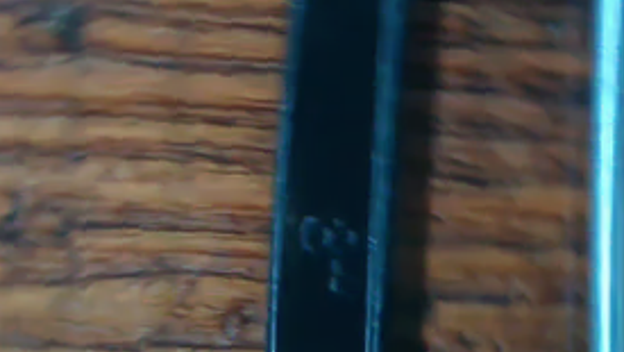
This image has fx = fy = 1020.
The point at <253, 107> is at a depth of 15.6 in.
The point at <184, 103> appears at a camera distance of 15.5 in.
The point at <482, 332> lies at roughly 15.8 in from the camera.
